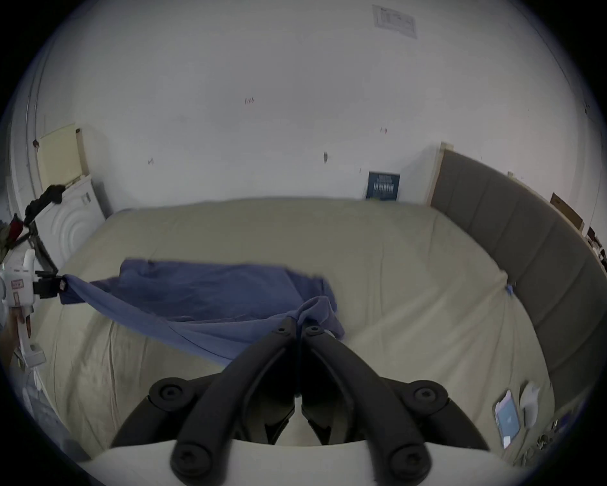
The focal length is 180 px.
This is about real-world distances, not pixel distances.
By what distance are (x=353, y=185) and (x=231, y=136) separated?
0.64 meters

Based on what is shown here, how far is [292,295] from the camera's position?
362 millimetres

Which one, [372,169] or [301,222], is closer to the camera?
[301,222]

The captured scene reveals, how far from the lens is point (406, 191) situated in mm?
876

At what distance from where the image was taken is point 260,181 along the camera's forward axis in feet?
2.81

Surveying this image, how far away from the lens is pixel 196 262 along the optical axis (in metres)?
0.46

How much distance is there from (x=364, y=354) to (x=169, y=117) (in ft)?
3.92

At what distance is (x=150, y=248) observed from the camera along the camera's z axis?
1.665ft

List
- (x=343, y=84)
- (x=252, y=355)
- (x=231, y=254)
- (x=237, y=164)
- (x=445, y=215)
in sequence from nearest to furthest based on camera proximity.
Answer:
(x=252, y=355), (x=231, y=254), (x=343, y=84), (x=445, y=215), (x=237, y=164)

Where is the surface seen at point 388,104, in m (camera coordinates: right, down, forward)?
(0.390, -0.634, 0.620)

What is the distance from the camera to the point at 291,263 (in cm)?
46.6

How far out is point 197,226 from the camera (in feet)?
2.06

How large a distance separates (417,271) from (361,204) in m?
0.42

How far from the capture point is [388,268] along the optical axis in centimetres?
43.6

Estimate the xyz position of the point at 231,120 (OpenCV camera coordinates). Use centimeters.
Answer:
(-33.0, -56.1, 67.0)

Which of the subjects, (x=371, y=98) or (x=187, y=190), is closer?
(x=371, y=98)

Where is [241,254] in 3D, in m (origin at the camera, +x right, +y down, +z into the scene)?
(-0.175, 0.032, 0.496)

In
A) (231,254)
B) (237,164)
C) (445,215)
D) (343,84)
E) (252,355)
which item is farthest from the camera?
(237,164)

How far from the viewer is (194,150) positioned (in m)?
0.74

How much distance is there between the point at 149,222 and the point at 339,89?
1066mm

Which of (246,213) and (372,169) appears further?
(372,169)

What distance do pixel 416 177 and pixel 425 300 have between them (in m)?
0.76

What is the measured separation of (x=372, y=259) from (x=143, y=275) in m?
0.65
